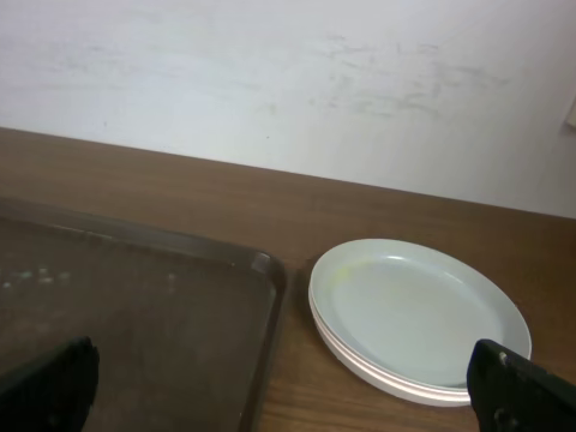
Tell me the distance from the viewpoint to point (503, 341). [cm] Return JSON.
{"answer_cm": 33.4}

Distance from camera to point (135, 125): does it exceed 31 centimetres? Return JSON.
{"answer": true}

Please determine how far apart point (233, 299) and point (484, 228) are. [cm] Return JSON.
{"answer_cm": 38.1}

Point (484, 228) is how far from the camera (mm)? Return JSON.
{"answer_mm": 547}

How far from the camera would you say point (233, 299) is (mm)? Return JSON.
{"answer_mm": 354}

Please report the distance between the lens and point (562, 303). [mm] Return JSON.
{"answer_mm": 420}

